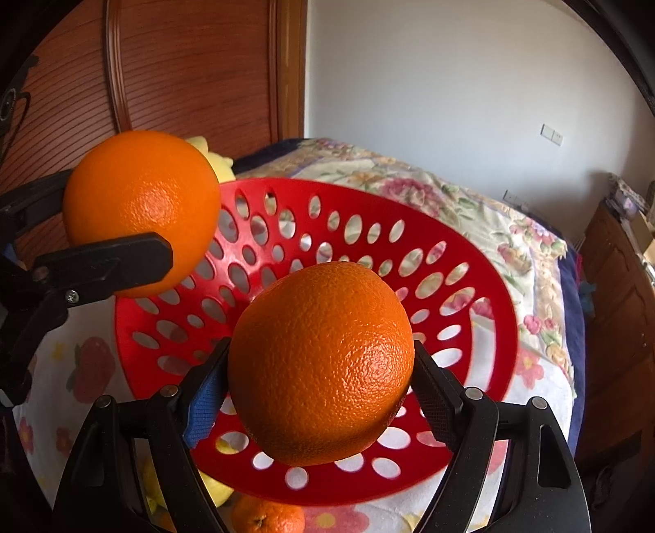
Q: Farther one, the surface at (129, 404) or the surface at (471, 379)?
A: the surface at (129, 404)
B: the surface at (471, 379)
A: B: the surface at (471, 379)
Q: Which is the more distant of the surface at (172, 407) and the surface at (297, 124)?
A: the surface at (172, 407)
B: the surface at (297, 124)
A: B: the surface at (297, 124)
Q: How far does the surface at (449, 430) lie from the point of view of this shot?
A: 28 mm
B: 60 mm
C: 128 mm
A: B: 60 mm
